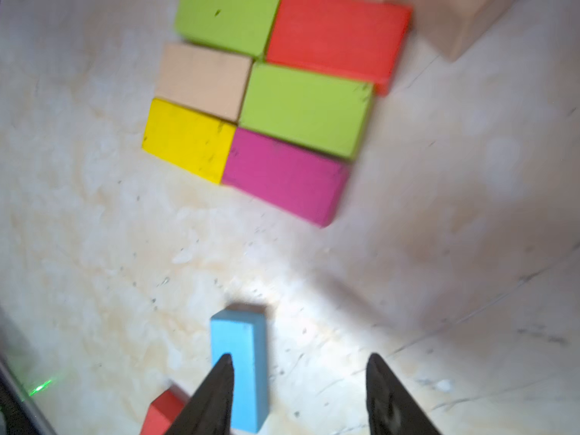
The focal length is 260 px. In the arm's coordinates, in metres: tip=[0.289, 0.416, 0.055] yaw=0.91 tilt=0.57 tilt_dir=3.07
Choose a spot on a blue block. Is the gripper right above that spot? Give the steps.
Blue block: pixel (243, 336)
Going straight down, the gripper lands at: (320, 329)
Gap right in the image ≈ -0.038 m
Gap up in the image ≈ -0.004 m
Image right, in the arm's axes = (cos(yaw), sin(yaw)) = (cos(0.91), sin(0.91)) = (0.614, 0.790)
Image up, in the arm's axes = (-sin(yaw), cos(yaw)) = (-0.790, 0.614)
Move = gap right · image right + gap up · image up = -0.038 · (0.614, 0.790) + (-0.004) · (-0.790, 0.614) = (-0.020, -0.032) m
Goal = tip + move = (0.289, 0.416) + (-0.020, -0.032) = (0.269, 0.384) m
Length of the move = √((-0.020)² + (-0.032)²) = 0.038 m
Lined up (within 0.02 m)? 0.038 ≥ 0.02, so no
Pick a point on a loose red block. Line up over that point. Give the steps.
Loose red block: pixel (163, 412)
Going straight down, the gripper lands at: (320, 329)
Gap right in the image ≈ -0.099 m
Gap up in the image ≈ -0.060 m
Image right, in the arm's axes = (cos(yaw), sin(yaw)) = (cos(0.91), sin(0.91)) = (0.614, 0.790)
Image up, in the arm's axes = (-sin(yaw), cos(yaw)) = (-0.790, 0.614)
Move = gap right · image right + gap up · image up = -0.099 · (0.614, 0.790) + (-0.060) · (-0.790, 0.614) = (-0.013, -0.115) m
Goal = tip + move = (0.289, 0.416) + (-0.013, -0.115) = (0.276, 0.301) m
Length of the move = √((-0.013)² + (-0.115)²) = 0.116 m
Lined up before moving (within 0.02 m)? 0.116 ≥ 0.02, so no
